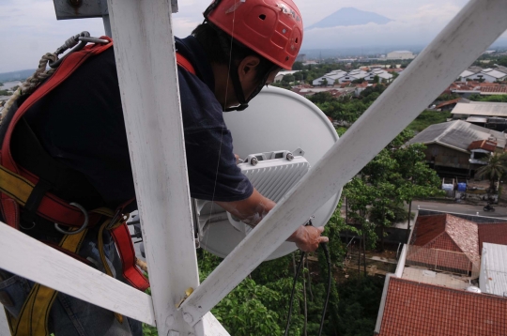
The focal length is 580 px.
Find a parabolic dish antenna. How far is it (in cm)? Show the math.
Pixel: (270, 162)
Edges: (216, 254), (306, 99)
Apparent size = √((306 − 216)² + (254 − 99)²) = 179 px
Real size ≈ 61.7 cm
Distance from the camera = focal length × real size / apparent size = 580 × 61.7 / 179 = 199.9 cm
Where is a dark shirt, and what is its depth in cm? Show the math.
Pixel: (104, 136)
Edges: (29, 110), (232, 147)
Apparent size = √((232 − 29)² + (147 − 110)²) = 206 px
Real size ≈ 49.2 cm
Distance from the camera = focal length × real size / apparent size = 580 × 49.2 / 206 = 138.5 cm
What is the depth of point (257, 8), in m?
1.507
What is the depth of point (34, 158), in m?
1.456
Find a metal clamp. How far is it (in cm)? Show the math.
Pixel: (78, 47)
Edges: (48, 62), (106, 39)
Apparent size = √((106 − 48)² + (62 − 39)²) = 62 px
Real size ≈ 16.2 cm
Distance from the camera = focal length × real size / apparent size = 580 × 16.2 / 62 = 151.5 cm
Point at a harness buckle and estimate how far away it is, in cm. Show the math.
Pixel: (82, 226)
Edges: (64, 234), (85, 209)
Apparent size = √((85 − 64)² + (234 − 209)²) = 33 px
Real size ≈ 8.6 cm
Distance from the camera = focal length × real size / apparent size = 580 × 8.6 / 33 = 151.2 cm
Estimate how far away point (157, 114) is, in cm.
122.9
